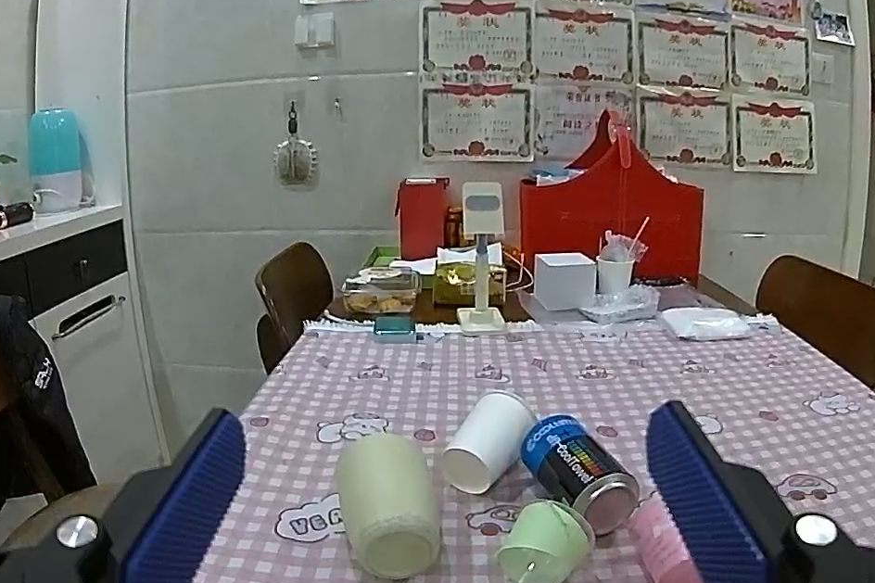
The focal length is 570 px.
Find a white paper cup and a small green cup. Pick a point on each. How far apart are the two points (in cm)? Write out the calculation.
White paper cup: pixel (488, 441), depth ≈ 49.4 cm
Small green cup: pixel (546, 545), depth ≈ 35.5 cm
Offset in the image plane ≈ 4.6 cm
Depth offset = 49.4 - 35.5 = 13.9 cm
Straight-line distance = sqrt(offset in the image plane^2 + depth offset^2) = sqrt(4.6^2 + 13.9^2) = 14.6 cm
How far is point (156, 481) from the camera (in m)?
0.083
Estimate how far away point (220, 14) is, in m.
1.321
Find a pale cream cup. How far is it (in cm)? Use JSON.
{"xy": [390, 508], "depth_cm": 37.8}
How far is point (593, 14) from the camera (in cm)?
129.7
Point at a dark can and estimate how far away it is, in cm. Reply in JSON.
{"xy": [578, 460], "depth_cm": 43.6}
